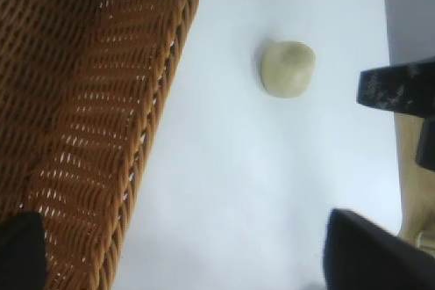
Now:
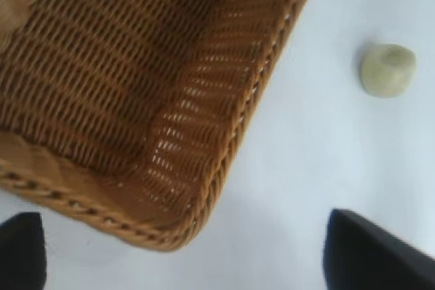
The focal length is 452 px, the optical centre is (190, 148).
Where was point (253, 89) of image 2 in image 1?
[142, 137]
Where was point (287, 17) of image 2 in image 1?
[172, 44]
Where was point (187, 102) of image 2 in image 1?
[66, 154]
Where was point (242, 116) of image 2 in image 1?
[131, 173]
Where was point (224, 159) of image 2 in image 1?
[115, 231]
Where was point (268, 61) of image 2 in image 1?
[156, 100]
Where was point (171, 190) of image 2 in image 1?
[57, 274]
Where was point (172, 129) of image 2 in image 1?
[52, 190]
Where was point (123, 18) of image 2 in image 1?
out of view
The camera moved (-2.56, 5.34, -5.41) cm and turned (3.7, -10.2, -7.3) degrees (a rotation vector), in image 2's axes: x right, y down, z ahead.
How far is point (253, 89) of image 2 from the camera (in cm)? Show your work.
Match in image 1: (142, 137)
Lens distortion: small
Corrected for the turn = (142, 137) rotated by (-3.7, 10.2, 7.3) degrees = (222, 165)
Parallax in y = 165 - 89 = 76 px
Pixels from centre = 165 - 148 = 17 px
Depth = (focal length * move down - pixels from centre * move ahead) / parallax = (452 * 5.34 - 17 * (-5.41)) / 76 = (2413.68 - (-91.97)) / 76 = 2505.65 / 76 = 33.0 cm
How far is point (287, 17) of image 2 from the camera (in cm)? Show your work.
Match in image 1: (172, 44)
Lens distortion: small
Corrected for the turn = (172, 44) rotated by (-3.7, 10.2, 7.3) degrees = (264, 77)
Parallax in y = 77 - 17 = 60 px
Pixels from centre = 77 - 148 = -71 px
Depth = (focal length * move down - pixels from centre * move ahead) / parallax = (452 * 5.34 - (-71) * (-5.41)) / 60 = (2413.68 - 384.11) / 60 = 2029.57 / 60 = 33.8 cm
